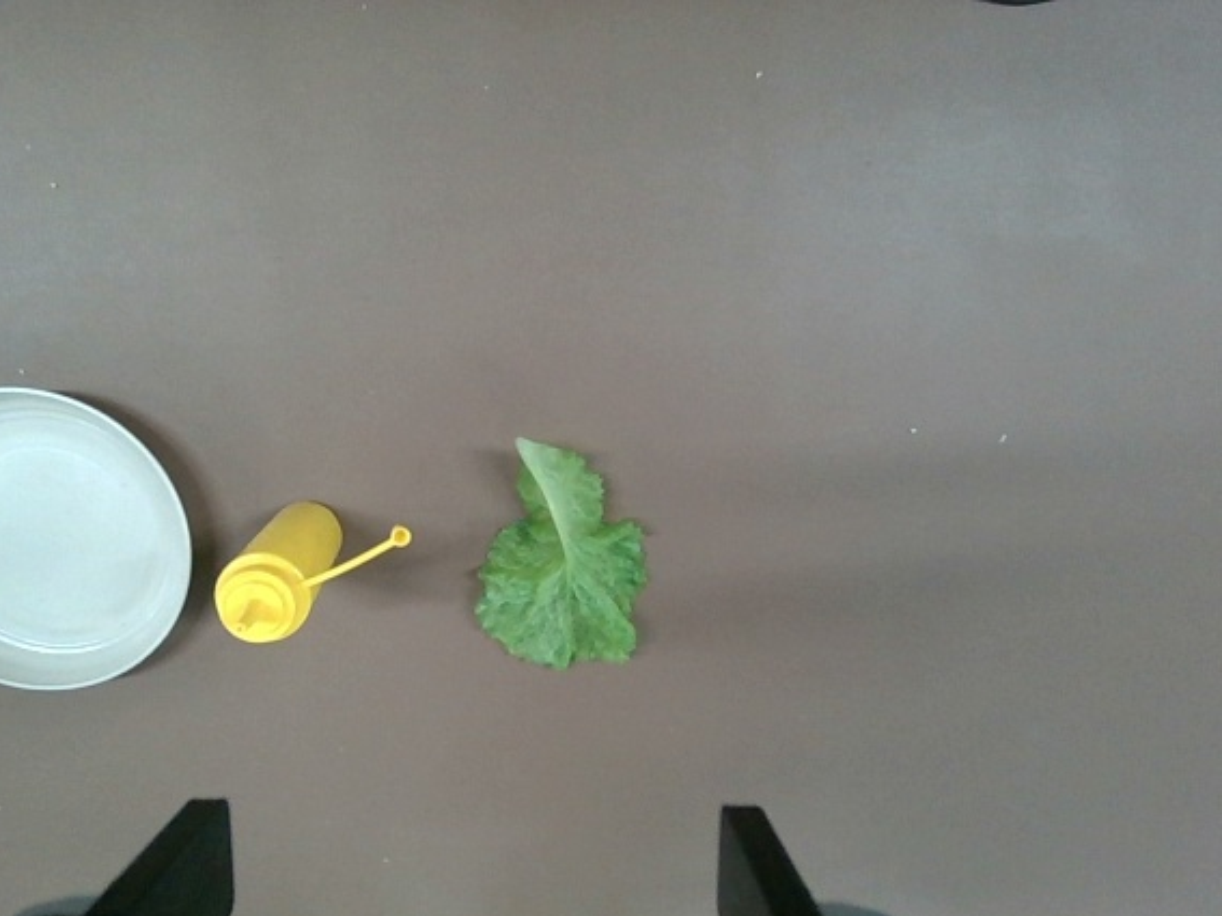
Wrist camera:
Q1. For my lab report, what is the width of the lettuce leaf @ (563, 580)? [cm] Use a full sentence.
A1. The lettuce leaf @ (563, 580) is approximately 10.7 cm in width.

